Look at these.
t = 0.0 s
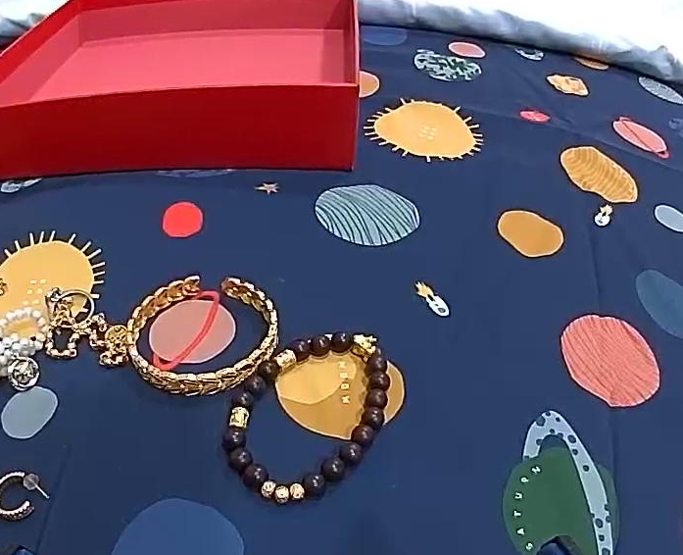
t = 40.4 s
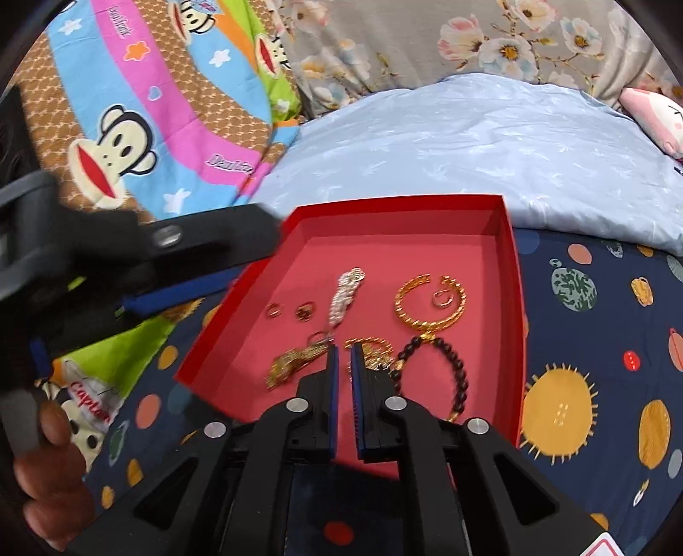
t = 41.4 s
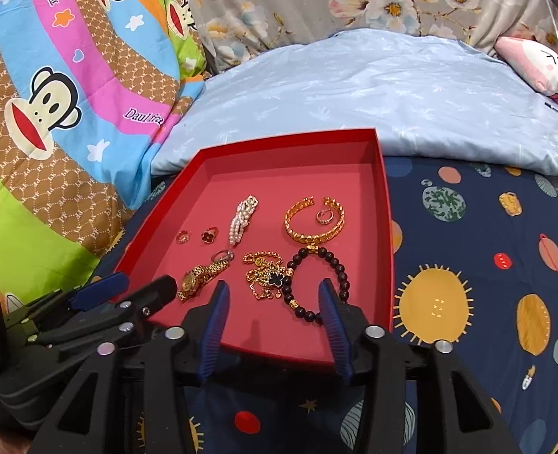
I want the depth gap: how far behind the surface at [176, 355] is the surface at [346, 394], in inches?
2.3 inches

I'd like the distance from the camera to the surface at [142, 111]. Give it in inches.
18.0 inches

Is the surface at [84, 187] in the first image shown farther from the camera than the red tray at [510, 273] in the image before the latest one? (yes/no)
yes

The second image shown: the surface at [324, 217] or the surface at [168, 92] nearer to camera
the surface at [324, 217]

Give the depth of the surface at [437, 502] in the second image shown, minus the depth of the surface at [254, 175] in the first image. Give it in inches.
-10.7 inches

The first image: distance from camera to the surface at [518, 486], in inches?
7.5 inches

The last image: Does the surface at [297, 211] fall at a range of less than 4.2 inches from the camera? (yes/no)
no

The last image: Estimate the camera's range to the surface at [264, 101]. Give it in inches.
16.7 inches

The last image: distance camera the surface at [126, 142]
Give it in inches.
15.7 inches

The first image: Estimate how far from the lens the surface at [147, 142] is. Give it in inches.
12.0 inches

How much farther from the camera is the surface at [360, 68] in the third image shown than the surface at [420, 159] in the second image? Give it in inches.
5.0 inches

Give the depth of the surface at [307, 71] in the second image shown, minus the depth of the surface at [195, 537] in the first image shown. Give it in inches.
23.9 inches

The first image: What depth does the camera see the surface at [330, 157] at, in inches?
12.3 inches

